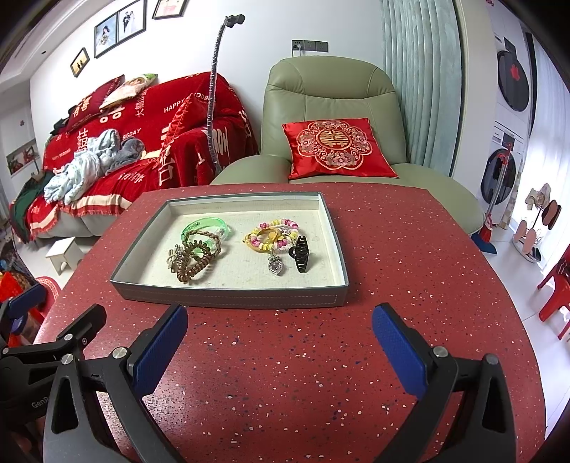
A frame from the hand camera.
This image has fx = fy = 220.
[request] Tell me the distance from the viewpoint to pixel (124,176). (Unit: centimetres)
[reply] 90.7
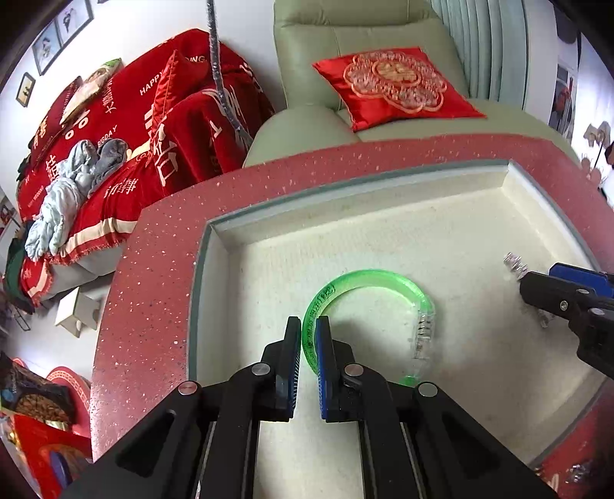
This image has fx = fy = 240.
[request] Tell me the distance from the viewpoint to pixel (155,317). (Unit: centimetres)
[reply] 17.2
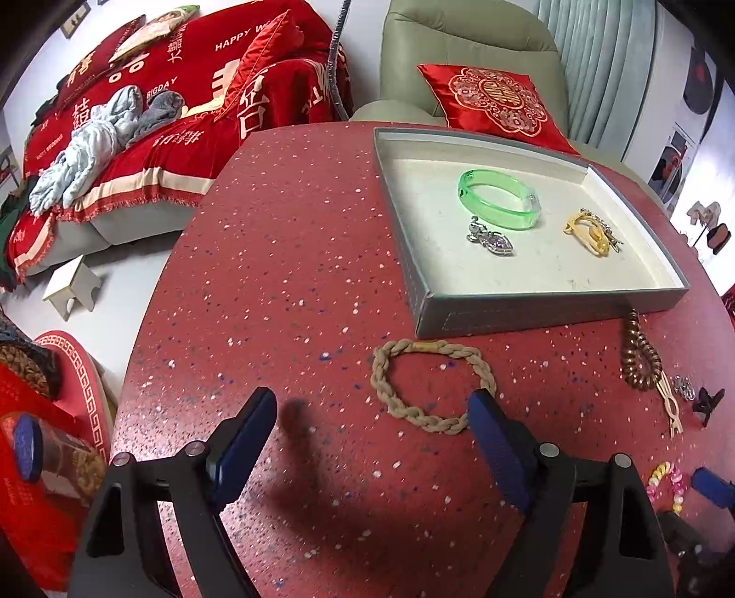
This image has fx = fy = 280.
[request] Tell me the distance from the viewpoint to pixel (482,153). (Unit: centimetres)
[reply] 25.2
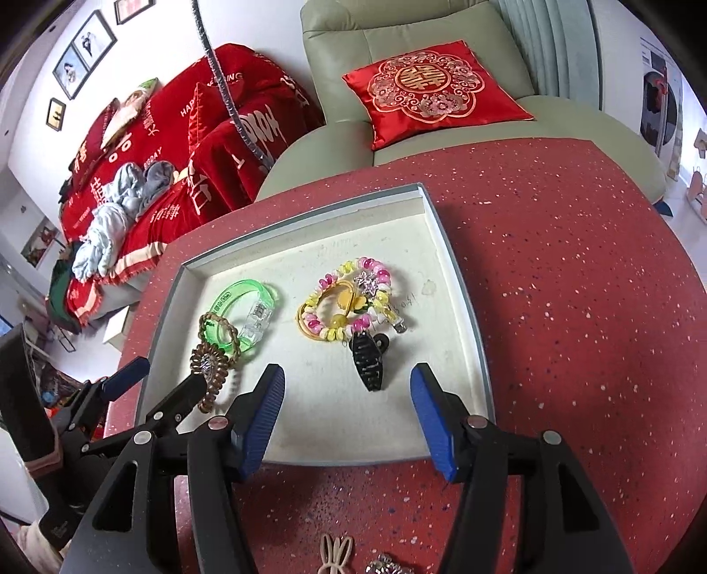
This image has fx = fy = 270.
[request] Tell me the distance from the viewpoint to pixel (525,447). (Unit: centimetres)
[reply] 6.5
